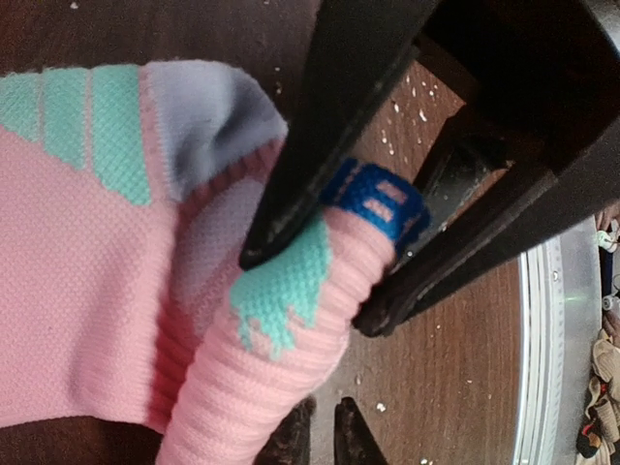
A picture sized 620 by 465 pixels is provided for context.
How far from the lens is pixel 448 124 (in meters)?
0.095

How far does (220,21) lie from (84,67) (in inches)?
2.03

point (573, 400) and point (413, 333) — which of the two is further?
point (573, 400)

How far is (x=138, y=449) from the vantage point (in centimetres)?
6.6

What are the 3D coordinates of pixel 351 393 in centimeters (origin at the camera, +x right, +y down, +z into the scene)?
(1.2, 5.5, 10.9)

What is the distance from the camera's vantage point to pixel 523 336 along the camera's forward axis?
0.207 m

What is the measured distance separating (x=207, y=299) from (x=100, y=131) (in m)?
0.050

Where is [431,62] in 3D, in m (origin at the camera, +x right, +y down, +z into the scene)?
(0.033, -0.053, 0.082)

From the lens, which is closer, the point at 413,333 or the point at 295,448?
the point at 295,448

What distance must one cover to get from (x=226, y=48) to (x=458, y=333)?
0.164 meters

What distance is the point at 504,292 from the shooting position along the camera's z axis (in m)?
0.190

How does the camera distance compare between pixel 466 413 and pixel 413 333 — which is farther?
pixel 466 413

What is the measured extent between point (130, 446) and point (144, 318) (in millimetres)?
37

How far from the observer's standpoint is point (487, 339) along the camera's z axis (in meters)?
0.171

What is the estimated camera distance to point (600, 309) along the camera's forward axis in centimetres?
48.2

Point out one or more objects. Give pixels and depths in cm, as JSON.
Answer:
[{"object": "blue label", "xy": [378, 199], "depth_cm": 6.3}]

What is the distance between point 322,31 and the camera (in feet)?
0.134

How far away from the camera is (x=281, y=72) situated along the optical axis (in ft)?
0.357
